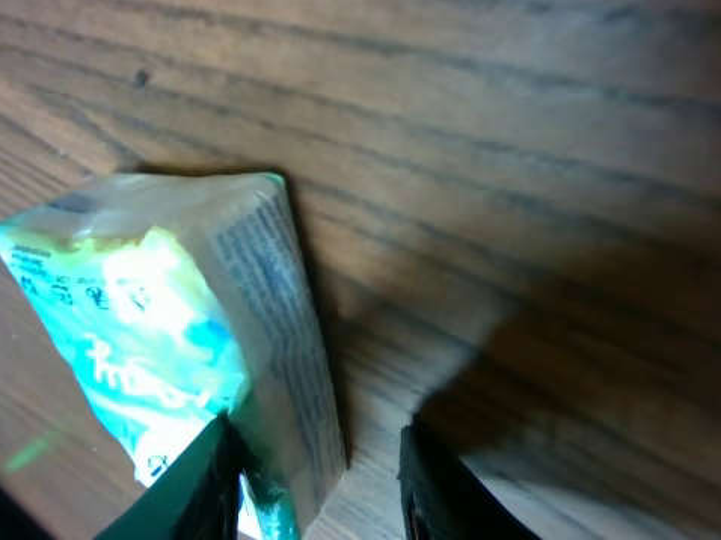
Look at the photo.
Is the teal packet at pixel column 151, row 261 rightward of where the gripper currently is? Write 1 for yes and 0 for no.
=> 0
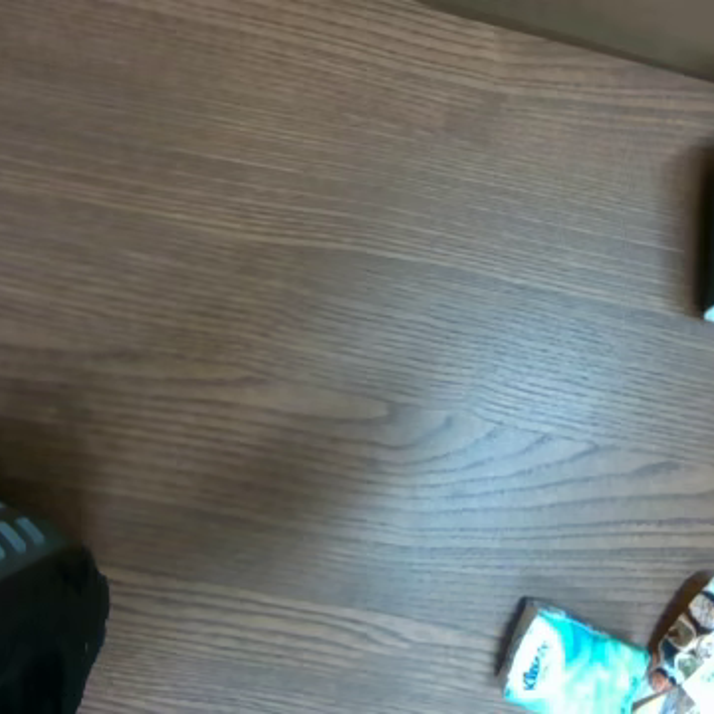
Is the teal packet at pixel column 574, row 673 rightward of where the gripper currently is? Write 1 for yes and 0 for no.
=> 1
